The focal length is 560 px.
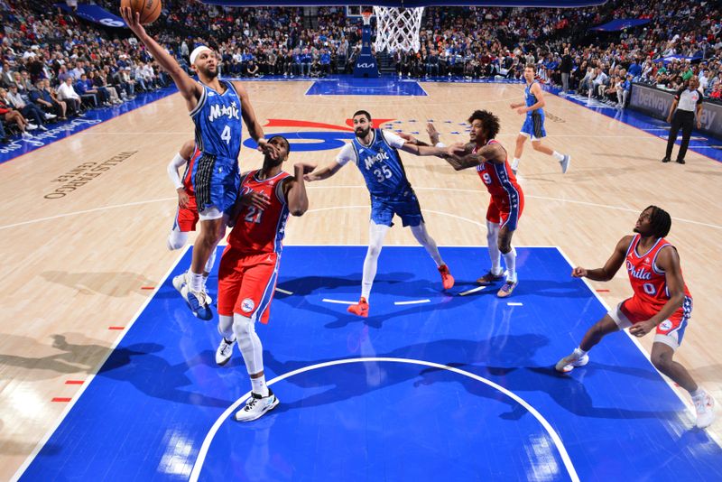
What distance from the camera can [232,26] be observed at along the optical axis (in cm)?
3045

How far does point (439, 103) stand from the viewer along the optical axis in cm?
1816

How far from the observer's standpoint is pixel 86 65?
666 inches

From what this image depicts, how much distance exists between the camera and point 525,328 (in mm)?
5113

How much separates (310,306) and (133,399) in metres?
1.87

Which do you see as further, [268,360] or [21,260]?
[21,260]

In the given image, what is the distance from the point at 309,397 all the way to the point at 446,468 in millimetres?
1155

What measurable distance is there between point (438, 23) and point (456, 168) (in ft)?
97.3

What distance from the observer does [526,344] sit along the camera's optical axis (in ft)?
15.9

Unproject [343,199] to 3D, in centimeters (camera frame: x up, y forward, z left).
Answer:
(63, 866, 27)

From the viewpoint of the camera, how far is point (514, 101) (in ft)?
62.6

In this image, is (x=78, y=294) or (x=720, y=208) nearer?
(x=78, y=294)

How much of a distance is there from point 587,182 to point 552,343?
5575 millimetres

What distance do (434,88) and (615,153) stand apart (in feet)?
38.3

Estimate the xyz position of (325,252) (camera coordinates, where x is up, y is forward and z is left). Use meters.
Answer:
(-0.14, 6.77, 0.43)

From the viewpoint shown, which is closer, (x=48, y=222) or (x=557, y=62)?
(x=48, y=222)

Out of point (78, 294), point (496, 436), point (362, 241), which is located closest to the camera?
point (496, 436)

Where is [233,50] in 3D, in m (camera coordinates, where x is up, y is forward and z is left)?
(8.67, 25.77, 5.83)

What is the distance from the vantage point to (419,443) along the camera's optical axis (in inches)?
145

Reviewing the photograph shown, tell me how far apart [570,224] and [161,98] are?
15656 mm

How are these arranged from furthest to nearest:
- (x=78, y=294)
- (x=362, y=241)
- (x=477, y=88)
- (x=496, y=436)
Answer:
(x=477, y=88) → (x=362, y=241) → (x=78, y=294) → (x=496, y=436)

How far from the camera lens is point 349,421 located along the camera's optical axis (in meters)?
3.91

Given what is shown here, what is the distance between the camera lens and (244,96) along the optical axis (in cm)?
446
